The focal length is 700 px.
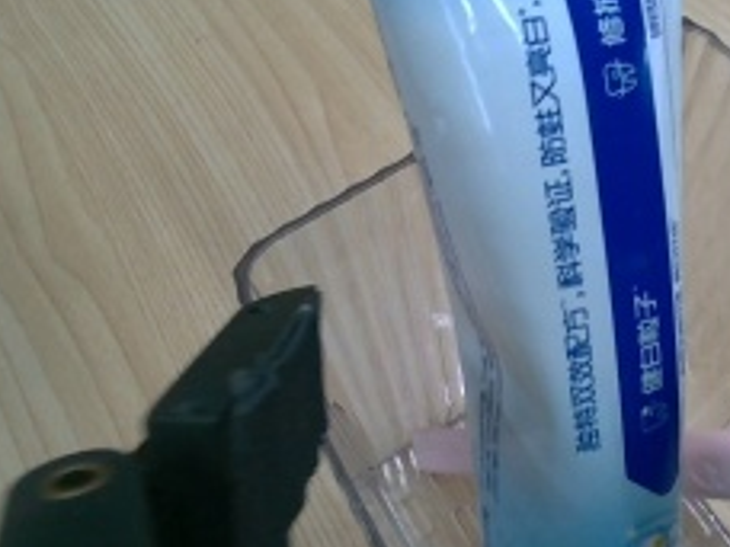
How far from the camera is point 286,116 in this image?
279 millimetres

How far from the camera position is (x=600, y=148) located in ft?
0.280

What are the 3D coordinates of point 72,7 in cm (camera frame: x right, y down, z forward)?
(-12.7, -11.7, 33.4)

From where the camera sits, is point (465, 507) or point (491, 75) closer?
point (491, 75)

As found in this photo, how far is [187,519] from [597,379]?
0.055 metres

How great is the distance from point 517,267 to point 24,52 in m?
0.294

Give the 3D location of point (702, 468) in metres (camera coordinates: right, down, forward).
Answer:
(0.059, 0.034, 0.113)

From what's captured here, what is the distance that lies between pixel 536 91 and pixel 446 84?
0.012 m

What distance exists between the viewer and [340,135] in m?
0.270

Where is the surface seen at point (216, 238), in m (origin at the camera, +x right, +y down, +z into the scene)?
(-0.050, -0.012, 0.252)

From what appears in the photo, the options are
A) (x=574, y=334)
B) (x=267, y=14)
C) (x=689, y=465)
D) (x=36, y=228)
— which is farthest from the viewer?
(x=267, y=14)

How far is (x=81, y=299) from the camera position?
24.5 centimetres

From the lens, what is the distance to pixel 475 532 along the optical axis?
18.5 centimetres

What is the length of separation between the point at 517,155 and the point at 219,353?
44 millimetres

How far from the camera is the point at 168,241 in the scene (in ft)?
0.832

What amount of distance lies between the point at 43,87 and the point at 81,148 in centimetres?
4.3

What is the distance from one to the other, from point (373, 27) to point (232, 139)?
0.264ft

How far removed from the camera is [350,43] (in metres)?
0.299

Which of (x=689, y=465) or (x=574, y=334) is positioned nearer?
(x=574, y=334)

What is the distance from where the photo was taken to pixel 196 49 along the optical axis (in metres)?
0.308

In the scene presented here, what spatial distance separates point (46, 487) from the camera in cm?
6.9

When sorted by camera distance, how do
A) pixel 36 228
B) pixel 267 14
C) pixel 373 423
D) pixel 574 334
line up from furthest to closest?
1. pixel 267 14
2. pixel 36 228
3. pixel 373 423
4. pixel 574 334

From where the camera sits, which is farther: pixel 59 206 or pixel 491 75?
pixel 59 206
